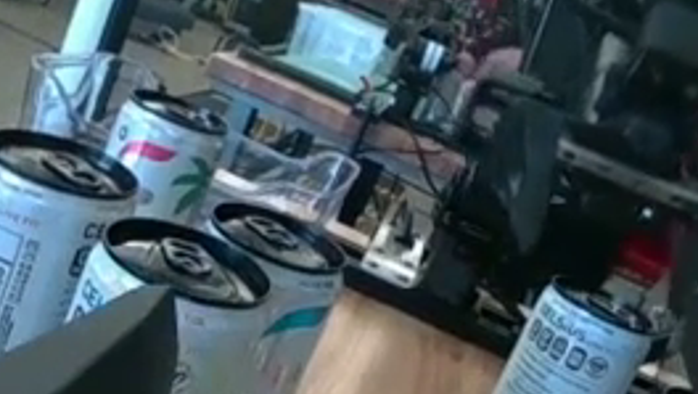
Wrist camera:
farther from camera: point (183, 363) than point (382, 120)?
nope
Camera distance of point (165, 226)? Report lengths in m.
0.287 meters
Is point (464, 371) or is point (646, 144) the farther one from the camera?
point (464, 371)
Point (590, 371): less than 0.7 meters from camera?
yep
what depth is point (93, 27) at
Report lengths in m.
2.826 meters
Work out how far point (646, 144) is from point (183, 363). Report lengths in m.
0.289 meters
Using depth, how far is point (93, 27) from point (590, 371)? Report lengths in m.
2.687 meters
